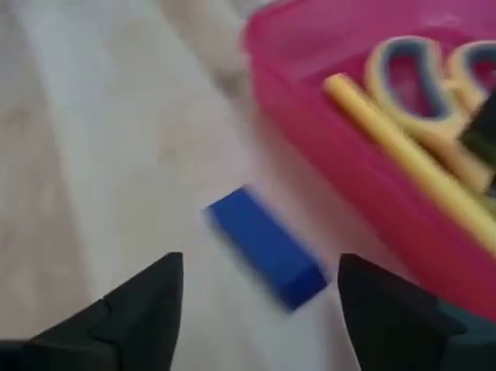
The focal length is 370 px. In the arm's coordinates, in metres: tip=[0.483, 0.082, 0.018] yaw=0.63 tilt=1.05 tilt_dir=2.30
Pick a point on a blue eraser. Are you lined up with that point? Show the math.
Blue eraser: pixel (266, 246)
Going straight down, the gripper lands at: (266, 304)
Gap right in the picture ≈ 0.002 m
Gap up in the picture ≈ 0.022 m
Picture right, in the arm's axes = (cos(yaw), sin(yaw)) = (cos(0.63), sin(0.63)) = (0.808, 0.589)
Picture up, in the arm's axes = (-sin(yaw), cos(yaw)) = (-0.589, 0.808)
Move = gap right × picture right + gap up × picture up = 0.002 × (0.808, 0.589) + 0.022 × (-0.589, 0.808) = (-0.011, 0.019) m
Goal = tip + move = (0.483, 0.082) + (-0.011, 0.019) = (0.472, 0.101) m
Length of the move = √((-0.011)² + 0.019²) = 0.022 m
Lined up (within 0.02 m)? 0.022 ≥ 0.02, so no
